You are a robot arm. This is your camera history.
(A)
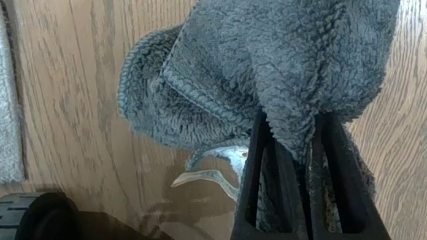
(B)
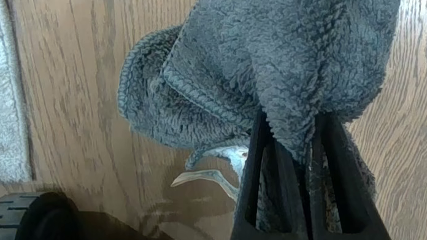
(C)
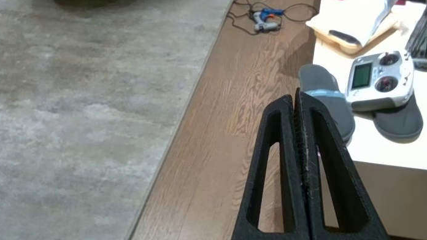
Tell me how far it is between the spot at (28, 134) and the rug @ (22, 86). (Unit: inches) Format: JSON {"result_in": 11.1}
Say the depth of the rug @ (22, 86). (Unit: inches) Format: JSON {"result_in": 66.6}
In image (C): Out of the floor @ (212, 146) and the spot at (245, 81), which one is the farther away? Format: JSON {"result": "spot at (245, 81)"}
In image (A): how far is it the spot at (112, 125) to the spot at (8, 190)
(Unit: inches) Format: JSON {"result_in": 7.6}
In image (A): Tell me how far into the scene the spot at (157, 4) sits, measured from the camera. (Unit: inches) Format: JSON {"result_in": 17.4}
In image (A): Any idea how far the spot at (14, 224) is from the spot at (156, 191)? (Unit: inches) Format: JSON {"result_in": 6.5}
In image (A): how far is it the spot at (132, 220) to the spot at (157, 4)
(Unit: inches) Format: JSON {"result_in": 11.8}
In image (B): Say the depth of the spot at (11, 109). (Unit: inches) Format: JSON {"result_in": 20.2}
